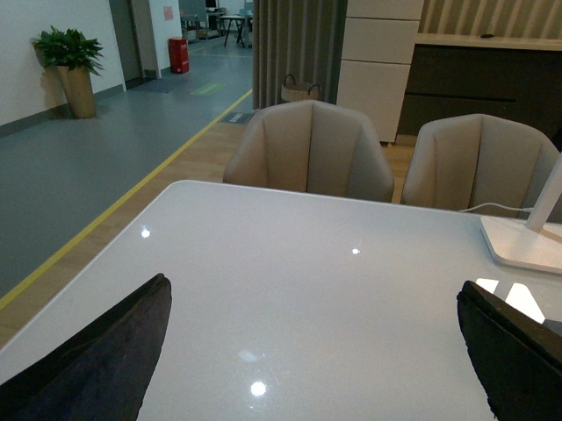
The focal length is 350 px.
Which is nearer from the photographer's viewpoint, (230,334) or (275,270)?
(230,334)

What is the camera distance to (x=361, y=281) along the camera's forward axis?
606mm

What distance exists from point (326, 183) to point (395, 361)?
1.840 ft

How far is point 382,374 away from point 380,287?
6.77 inches

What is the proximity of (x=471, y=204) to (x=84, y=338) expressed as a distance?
992mm

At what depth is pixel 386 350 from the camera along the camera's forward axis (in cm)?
48.1

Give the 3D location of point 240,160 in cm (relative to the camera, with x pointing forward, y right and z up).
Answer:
(90.7, -10.5, 14.4)

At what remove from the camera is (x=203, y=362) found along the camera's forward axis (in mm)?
453

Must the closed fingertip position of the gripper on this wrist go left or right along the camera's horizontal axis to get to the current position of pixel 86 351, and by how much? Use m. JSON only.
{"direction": "left", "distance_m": 0.047}

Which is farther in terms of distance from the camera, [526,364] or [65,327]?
[65,327]

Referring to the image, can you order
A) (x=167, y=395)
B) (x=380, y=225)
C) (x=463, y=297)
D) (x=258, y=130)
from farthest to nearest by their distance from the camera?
(x=258, y=130)
(x=380, y=225)
(x=167, y=395)
(x=463, y=297)

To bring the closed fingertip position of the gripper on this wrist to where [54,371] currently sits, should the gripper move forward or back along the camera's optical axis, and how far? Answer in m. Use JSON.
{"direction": "back", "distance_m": 0.039}

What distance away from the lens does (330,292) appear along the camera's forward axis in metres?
0.579

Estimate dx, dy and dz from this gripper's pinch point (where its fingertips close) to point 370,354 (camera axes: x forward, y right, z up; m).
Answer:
(0.372, 0.112, -0.168)

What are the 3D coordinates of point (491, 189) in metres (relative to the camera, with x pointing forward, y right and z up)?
(0.878, 0.532, 0.065)

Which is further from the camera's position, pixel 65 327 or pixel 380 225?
pixel 380 225

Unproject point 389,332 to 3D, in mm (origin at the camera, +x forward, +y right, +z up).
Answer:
(508, 158, -171)

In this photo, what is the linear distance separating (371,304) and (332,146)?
1.603 feet

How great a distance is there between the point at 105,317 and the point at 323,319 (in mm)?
479

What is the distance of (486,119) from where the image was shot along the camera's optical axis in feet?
2.892

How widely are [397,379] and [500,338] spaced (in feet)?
1.369

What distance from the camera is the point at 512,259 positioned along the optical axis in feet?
2.122

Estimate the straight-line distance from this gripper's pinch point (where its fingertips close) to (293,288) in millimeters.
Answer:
493

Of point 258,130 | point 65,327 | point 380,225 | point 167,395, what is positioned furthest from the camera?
point 258,130

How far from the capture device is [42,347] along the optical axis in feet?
1.505

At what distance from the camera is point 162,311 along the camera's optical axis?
0.312ft

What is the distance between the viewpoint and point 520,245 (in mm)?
687
